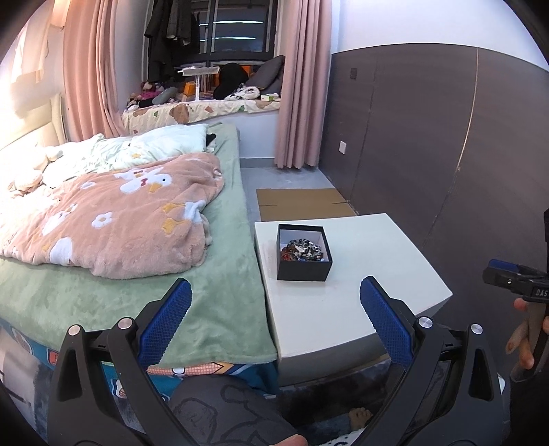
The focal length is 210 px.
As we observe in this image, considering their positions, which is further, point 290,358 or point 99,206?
point 99,206

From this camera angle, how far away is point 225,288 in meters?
0.397

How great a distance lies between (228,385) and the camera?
0.243 m

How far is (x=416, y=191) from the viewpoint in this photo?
0.880m

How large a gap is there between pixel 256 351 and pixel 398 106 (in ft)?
4.159

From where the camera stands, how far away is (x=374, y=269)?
0.461 metres

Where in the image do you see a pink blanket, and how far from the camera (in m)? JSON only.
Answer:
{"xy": [113, 220], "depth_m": 0.418}

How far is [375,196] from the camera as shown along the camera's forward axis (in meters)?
1.231

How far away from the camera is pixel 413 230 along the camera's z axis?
0.911 m

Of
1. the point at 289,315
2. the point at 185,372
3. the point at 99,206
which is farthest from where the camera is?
the point at 99,206

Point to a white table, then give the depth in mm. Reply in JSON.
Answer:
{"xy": [337, 306], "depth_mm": 378}

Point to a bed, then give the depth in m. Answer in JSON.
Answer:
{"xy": [229, 308], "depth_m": 0.361}

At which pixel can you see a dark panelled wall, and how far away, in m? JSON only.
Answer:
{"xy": [446, 154], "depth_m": 0.659}

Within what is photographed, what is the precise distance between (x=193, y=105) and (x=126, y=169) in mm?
1125

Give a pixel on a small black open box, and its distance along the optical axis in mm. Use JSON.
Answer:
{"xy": [304, 252], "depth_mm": 455}

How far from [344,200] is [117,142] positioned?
166.6cm

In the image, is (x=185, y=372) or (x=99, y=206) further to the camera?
(x=99, y=206)

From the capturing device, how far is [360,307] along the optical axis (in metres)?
0.373

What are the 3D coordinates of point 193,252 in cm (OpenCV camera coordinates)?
(-17.7, 7.0, 43.6)

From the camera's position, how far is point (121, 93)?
1.442 metres

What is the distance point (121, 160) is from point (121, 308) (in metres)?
0.801

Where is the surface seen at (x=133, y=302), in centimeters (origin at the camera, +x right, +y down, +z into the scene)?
(-28.7, 16.9, 33.7)
